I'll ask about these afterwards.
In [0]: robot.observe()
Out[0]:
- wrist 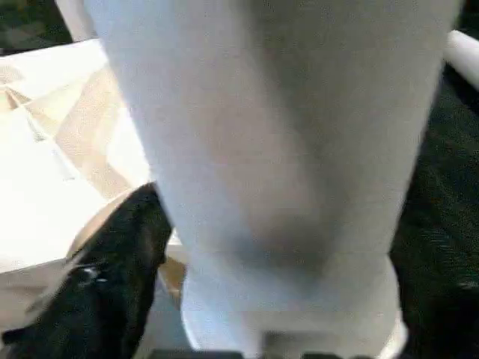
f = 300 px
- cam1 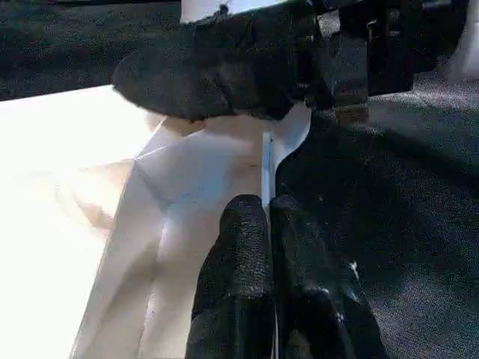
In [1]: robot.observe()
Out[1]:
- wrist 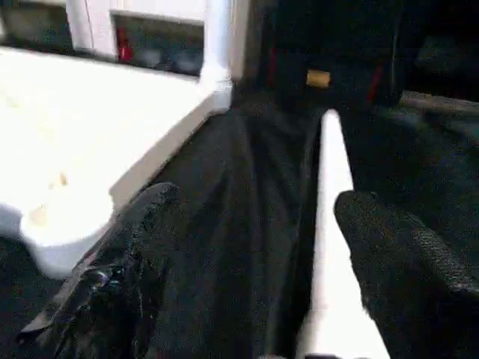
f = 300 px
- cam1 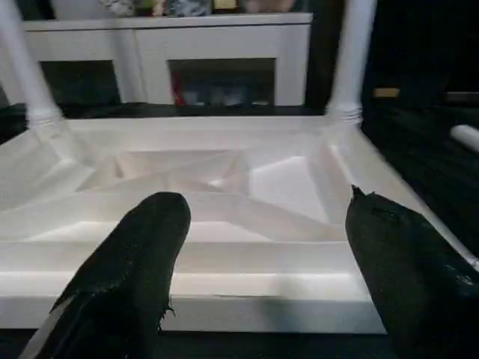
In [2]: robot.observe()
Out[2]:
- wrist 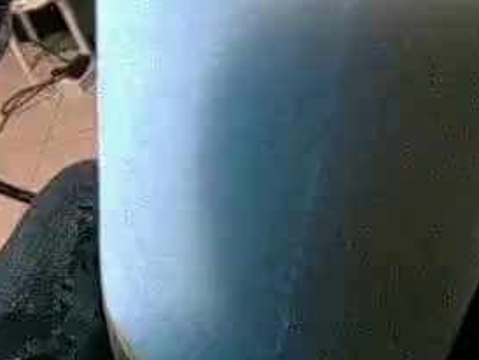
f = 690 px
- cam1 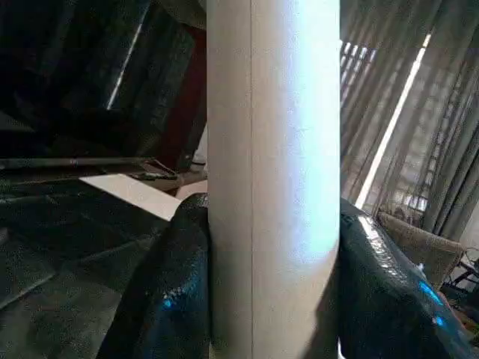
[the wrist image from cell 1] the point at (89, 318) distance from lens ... 2.1 inches.
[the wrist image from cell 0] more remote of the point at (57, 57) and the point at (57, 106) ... The point at (57, 57).
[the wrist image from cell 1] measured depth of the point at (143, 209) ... 3.3 inches.
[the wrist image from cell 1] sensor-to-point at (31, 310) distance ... 6.7 inches.
